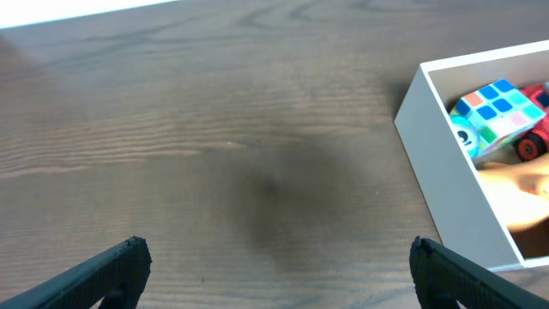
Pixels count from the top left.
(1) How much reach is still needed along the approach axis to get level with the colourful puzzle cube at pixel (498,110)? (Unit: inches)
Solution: 8.0 inches
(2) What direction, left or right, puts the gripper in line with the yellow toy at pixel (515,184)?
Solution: right
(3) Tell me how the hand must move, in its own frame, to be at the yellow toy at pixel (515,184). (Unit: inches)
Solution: 8.2 inches to the right, 2.2 inches down, 5.2 inches forward
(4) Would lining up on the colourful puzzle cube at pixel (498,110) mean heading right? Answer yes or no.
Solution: yes
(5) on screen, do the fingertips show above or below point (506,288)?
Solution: above
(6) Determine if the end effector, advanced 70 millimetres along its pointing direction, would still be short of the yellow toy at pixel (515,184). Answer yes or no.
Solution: yes
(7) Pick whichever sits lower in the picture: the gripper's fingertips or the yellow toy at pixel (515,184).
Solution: the gripper's fingertips
